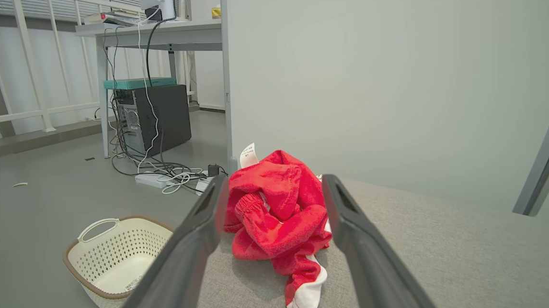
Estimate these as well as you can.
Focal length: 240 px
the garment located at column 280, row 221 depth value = 28.6 cm
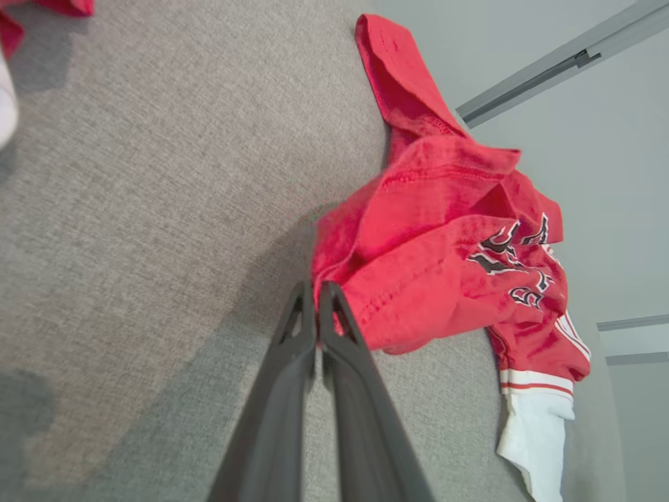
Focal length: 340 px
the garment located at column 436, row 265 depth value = 14.4 cm
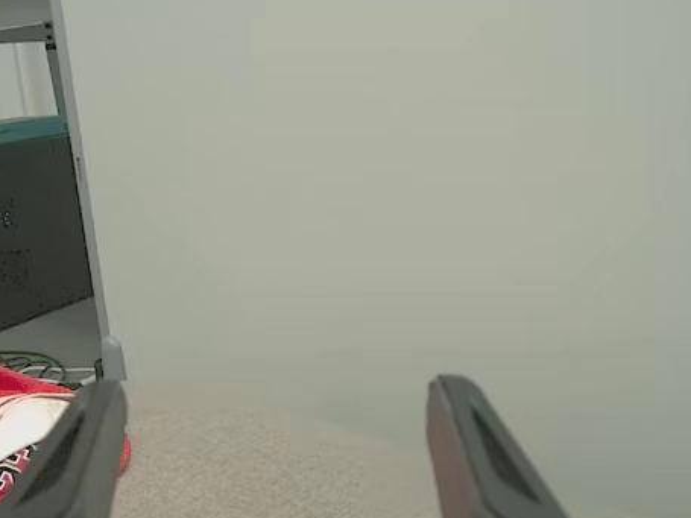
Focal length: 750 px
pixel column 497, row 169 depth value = 67.4 cm
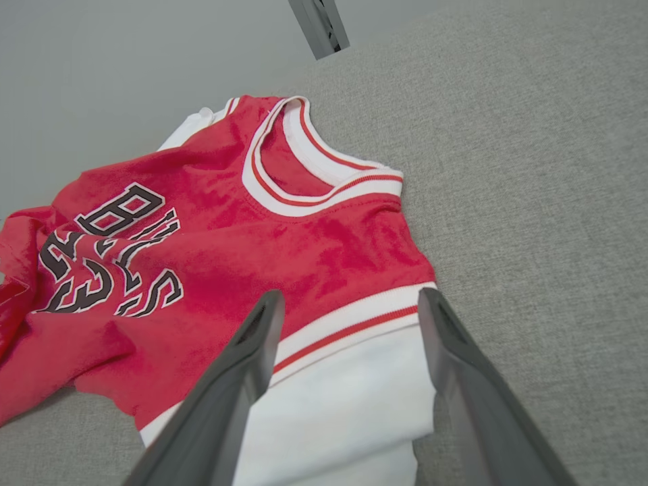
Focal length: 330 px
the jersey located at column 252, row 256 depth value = 17.6 cm
